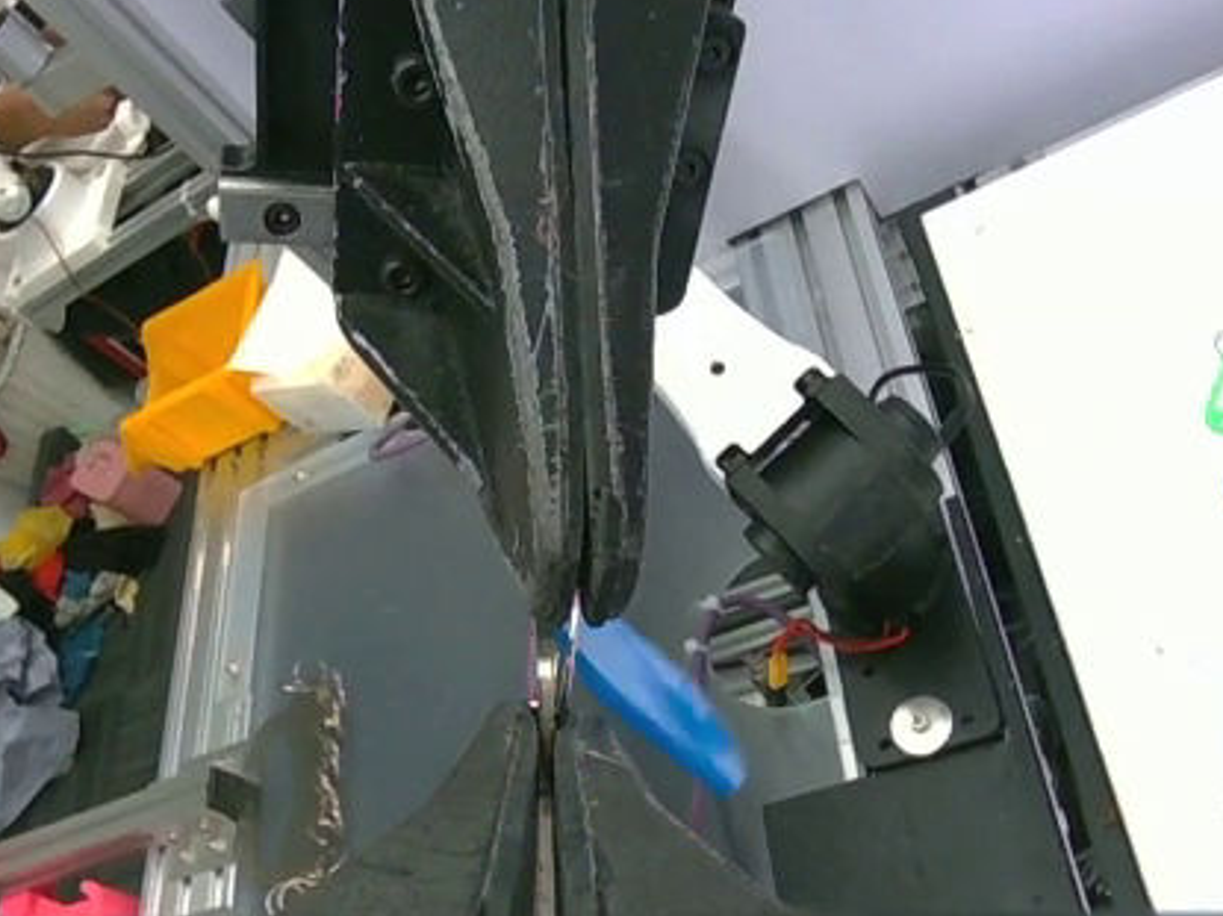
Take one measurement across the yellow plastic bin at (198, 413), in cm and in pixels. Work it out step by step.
Real size ≈ 14.0 cm
Opposite edges: (186, 299), (203, 460)
Size in the image = √((203 − 186)² + (460 − 299)²) = 162 px
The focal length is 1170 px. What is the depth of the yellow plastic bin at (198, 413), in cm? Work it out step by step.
Distance from the camera = focal length × real size ÷ size in the image = 1170 × 14.0 ÷ 162 = 101.1 cm
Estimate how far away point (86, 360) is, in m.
2.66
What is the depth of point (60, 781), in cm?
234.6
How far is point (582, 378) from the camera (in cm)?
13.5
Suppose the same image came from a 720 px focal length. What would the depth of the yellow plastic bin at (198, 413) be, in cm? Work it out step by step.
Distance from the camera = focal length × real size ÷ size in the image = 720 × 14.0 ÷ 162 = 62.2 cm
